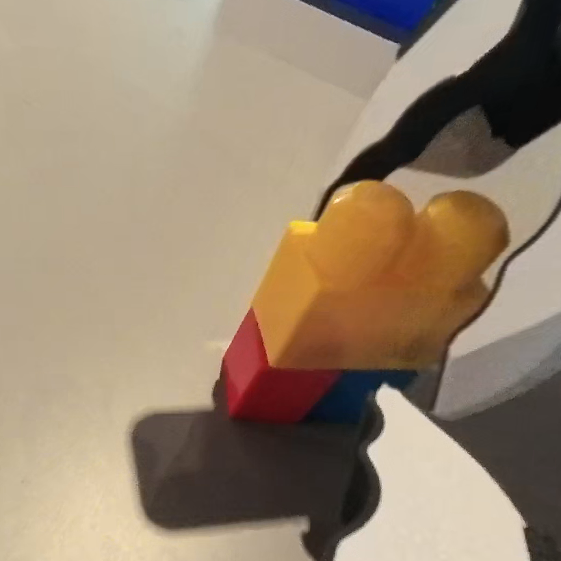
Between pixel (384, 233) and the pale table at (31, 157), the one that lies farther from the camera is the pale table at (31, 157).
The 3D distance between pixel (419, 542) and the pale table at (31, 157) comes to 10.8 inches.
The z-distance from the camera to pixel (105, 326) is 9.1 inches.
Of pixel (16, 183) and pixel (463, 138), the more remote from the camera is pixel (16, 183).
